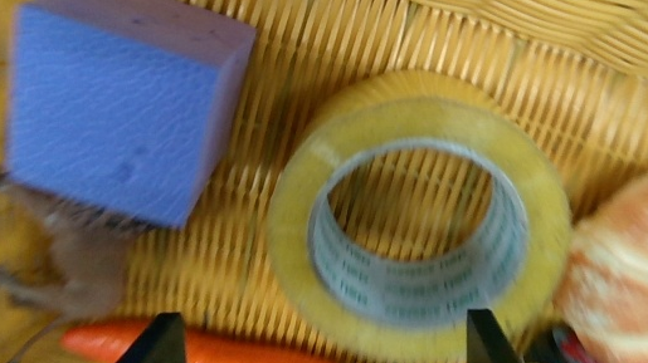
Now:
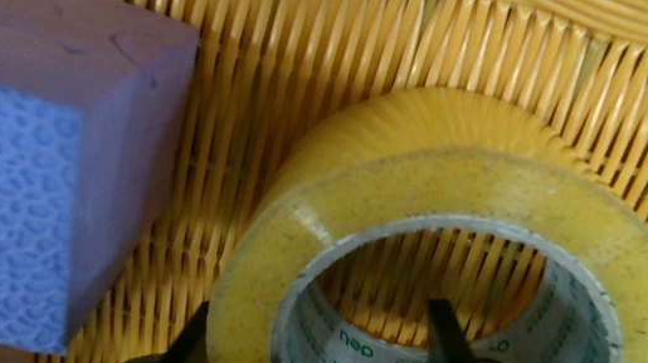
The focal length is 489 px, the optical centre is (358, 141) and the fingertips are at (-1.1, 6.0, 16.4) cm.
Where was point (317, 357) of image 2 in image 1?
[332, 255]
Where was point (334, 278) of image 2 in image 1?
[343, 205]
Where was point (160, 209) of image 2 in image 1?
[223, 153]
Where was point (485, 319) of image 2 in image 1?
[450, 238]
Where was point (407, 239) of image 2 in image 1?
[395, 176]
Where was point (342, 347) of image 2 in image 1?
[349, 255]
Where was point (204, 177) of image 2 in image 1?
[251, 134]
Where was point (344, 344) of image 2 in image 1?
[349, 254]
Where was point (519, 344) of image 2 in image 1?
[472, 251]
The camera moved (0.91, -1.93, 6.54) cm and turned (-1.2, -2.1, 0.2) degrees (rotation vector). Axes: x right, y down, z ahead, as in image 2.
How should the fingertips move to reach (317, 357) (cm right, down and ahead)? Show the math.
In image 1: (332, 255)
Lens distortion: small
Without the rotation = (332, 255) rotated by (1.2, 2.1, -0.2) degrees = (350, 244)
Disparity in y = 244 − 357 = -113 px
Pixels from centre = 244 − 141 = 103 px
Depth = (focal length × move down − pixels from centre × move ahead) ÷ disparity = (489 × (-1.93) − 103 × 6.54) ÷ (-113) = (-943.77 − 673.62) ÷ (-113) = -1617.39 ÷ (-113) = 14.3 cm
Right of the camera = (x − centre x) × depth ÷ focal length = (317 − 358) × 14.3 ÷ 489 = -1.2 cm
Down from the camera = (y − centre y) × depth ÷ focal length = (357 − 141) × 14.3 ÷ 489 = 6.3 cm
From the fingertips = (right, down, depth) − fingertips = (-1.2, 6.3, 14.3) − (-1.1, 6.0, 16.4) = (-0.1, 0.3, -2.1) cm
If I closed now, would that point be between the fingertips? yes
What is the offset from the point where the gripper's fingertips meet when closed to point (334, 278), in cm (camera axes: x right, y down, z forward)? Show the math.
In image 1: (343, 205)
Lens distortion: small
Without the rotation = (343, 205) rotated by (1.2, 2.1, -0.2) degrees = (361, 195)
Disparity in y = 195 − 278 = -83 px
Pixels from centre = 195 − 141 = 54 px
Depth = (focal length × move down − pixels from centre × move ahead) ÷ disparity = (489 × (-1.93) − 54 × 6.54) ÷ (-83) = (-943.77 − 353.16) ÷ (-83) = -1296.93 ÷ (-83) = 15.6 cm
Right of the camera = (x − centre x) × depth ÷ focal length = (334 − 358) × 15.6 ÷ 489 = -0.8 cm
Down from the camera = (y − centre y) × depth ÷ focal length = (278 − 141) × 15.6 ÷ 489 = 4.4 cm
From the fingertips = (right, down, depth) − fingertips = (-0.8, 4.4, 15.6) − (-1.1, 6.0, 16.4) = (0.3, -1.6, -0.8) cm
If I closed now, would that point be between the fingertips? maybe
